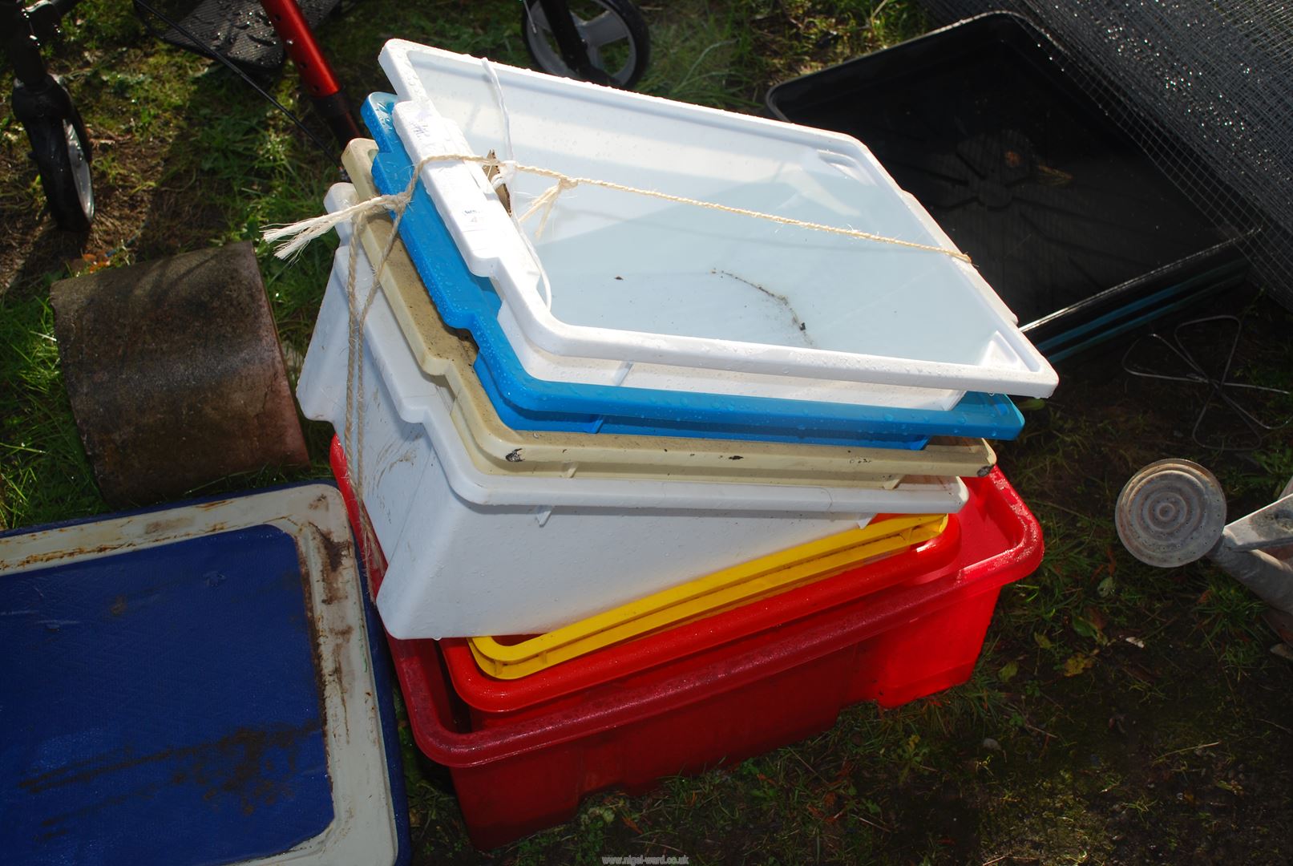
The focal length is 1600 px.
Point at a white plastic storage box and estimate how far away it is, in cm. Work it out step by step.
Position in the image: (702, 252)
Edge pixels: (397, 128), (1054, 376)
Size in the image = sqrt((1054 - 397)**2 + (376 - 128)**2) = 702 px
Physical size ~ 55.7 cm
Distance from the camera = focal length * physical size / size in the image = 1600 * 55.7 / 702 = 127.0 cm
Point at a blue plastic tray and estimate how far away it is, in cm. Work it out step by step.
Position in the image: (638, 403)
Edge pixels: (373, 181), (1016, 435)
Size in the image = sqrt((1016 - 373)**2 + (435 - 181)**2) = 691 px
Physical size ~ 46.2 cm
Distance from the camera = focal length * physical size / size in the image = 1600 * 46.2 / 691 = 107.0 cm
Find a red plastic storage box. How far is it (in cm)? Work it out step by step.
Position in the image: (721, 685)
Edge pixels: (430, 758), (1036, 566)
Size in the image = sqrt((1036 - 430)**2 + (758 - 566)**2) = 636 px
Physical size ~ 52.8 cm
Distance from the camera = focal length * physical size / size in the image = 1600 * 52.8 / 636 = 132.8 cm
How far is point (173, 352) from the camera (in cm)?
146.2
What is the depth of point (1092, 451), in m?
1.730
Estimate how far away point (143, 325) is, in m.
1.464
